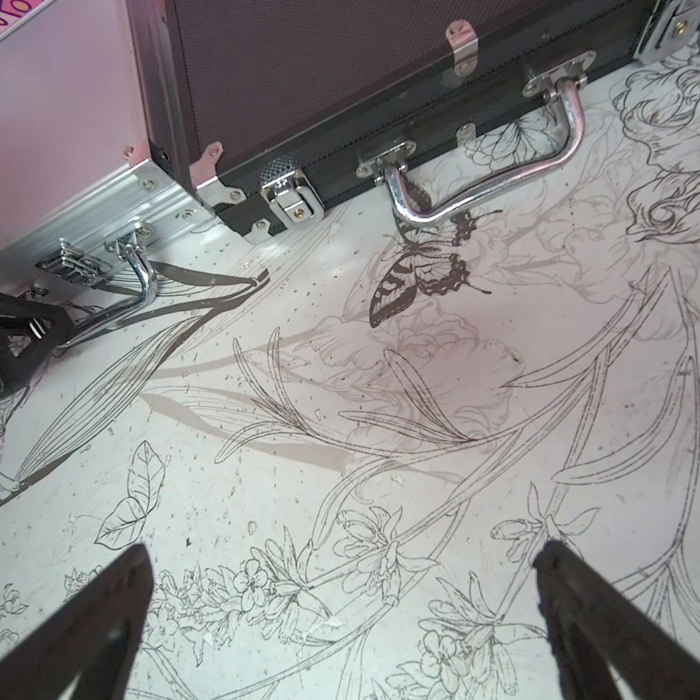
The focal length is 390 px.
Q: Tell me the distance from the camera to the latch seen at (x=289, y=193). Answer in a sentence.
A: From the look of it, the latch seen at (x=289, y=193) is 22.1 cm from the camera.
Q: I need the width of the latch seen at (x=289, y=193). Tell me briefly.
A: Measured across, the latch seen at (x=289, y=193) comes to 2.7 cm.
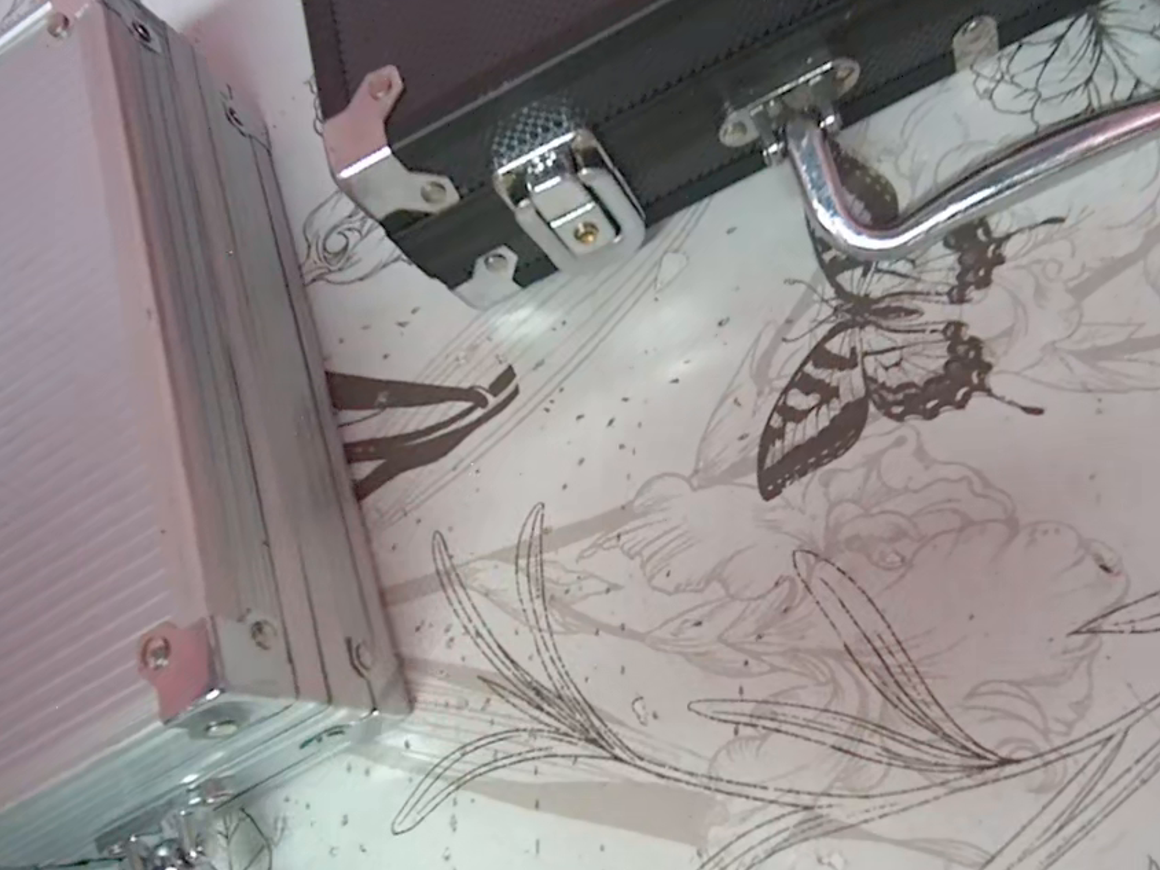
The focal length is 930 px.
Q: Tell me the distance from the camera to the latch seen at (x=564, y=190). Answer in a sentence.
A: From the look of it, the latch seen at (x=564, y=190) is 22.1 cm from the camera.
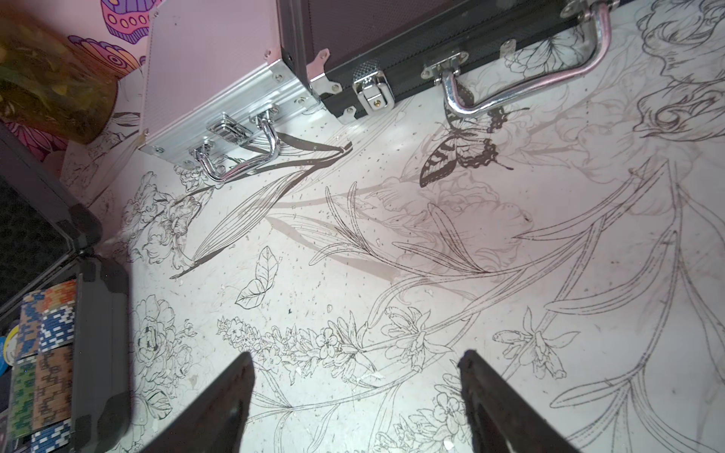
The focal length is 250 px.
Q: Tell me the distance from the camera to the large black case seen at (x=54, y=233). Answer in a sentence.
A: From the look of it, the large black case seen at (x=54, y=233) is 31.3 cm from the camera.
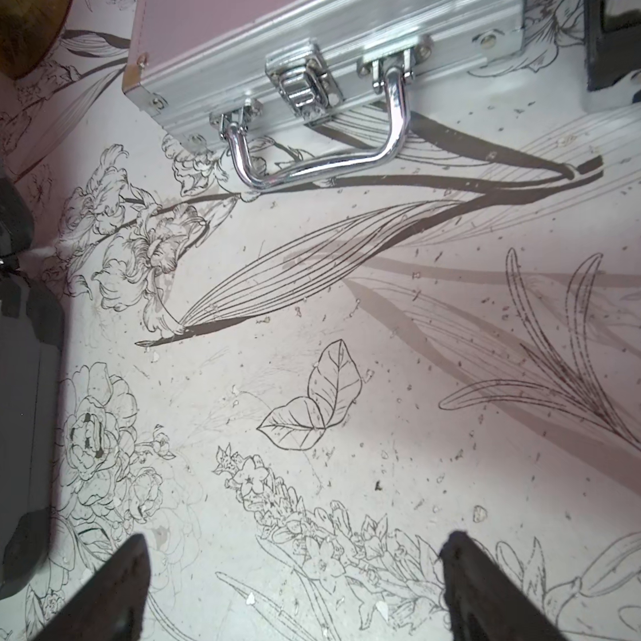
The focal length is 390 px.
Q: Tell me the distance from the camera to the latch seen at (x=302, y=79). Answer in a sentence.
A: From the look of it, the latch seen at (x=302, y=79) is 19.8 cm from the camera.
